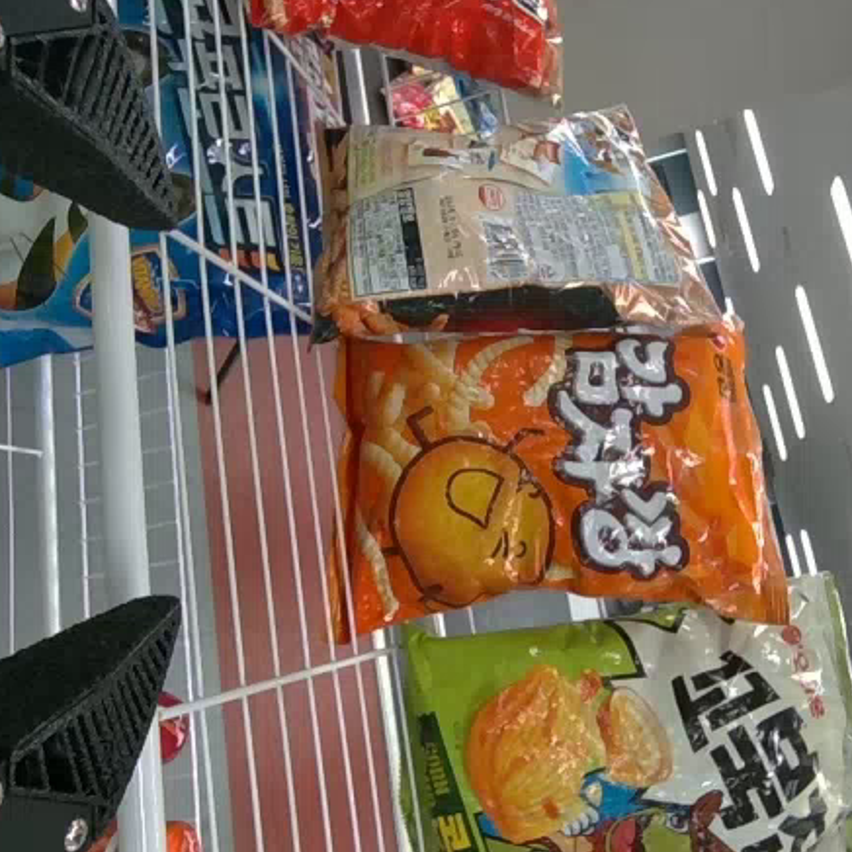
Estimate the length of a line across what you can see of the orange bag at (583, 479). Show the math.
Physical span ≈ 21.0 cm
Opposite edges: (345, 488), (763, 473)
Span in the image = √((763 − 345)² + (488 − 473)²) = 418 px
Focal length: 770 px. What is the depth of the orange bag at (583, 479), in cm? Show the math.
Depth = focal length × physical span / span in the image = 770 × 21.0 / 418 = 38.7 cm
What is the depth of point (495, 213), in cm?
39.2
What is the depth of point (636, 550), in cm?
35.5
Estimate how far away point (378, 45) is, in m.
0.449
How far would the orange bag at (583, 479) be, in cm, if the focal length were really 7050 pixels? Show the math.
Depth = focal length × physical span / span in the image = 7050 × 21.0 / 418 = 354.2 cm
